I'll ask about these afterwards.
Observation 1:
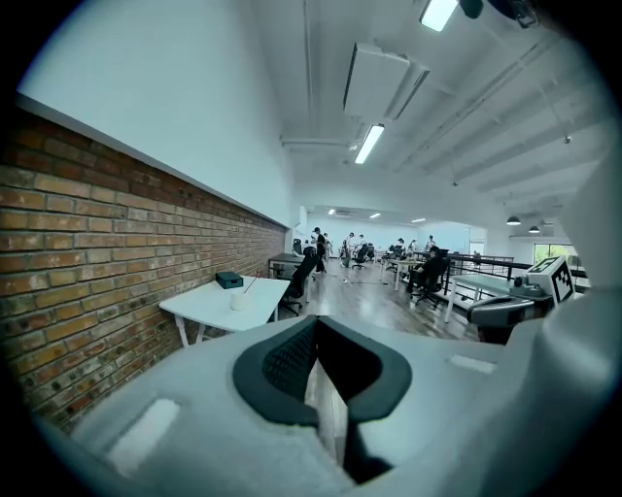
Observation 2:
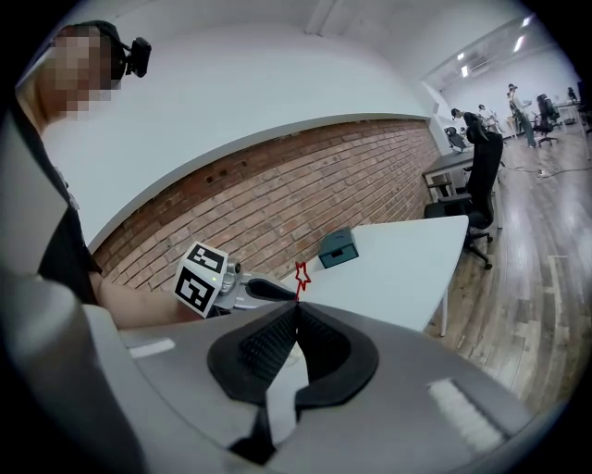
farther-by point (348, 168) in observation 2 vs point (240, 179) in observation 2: 0.2m
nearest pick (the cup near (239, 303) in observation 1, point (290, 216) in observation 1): The cup near (239, 303) in observation 1
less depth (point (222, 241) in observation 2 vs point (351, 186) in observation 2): Point (222, 241) in observation 2
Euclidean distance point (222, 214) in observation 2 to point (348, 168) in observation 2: 0.8m
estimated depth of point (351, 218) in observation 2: 0.8m
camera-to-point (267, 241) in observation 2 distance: 0.7m
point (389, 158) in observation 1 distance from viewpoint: 3.1m
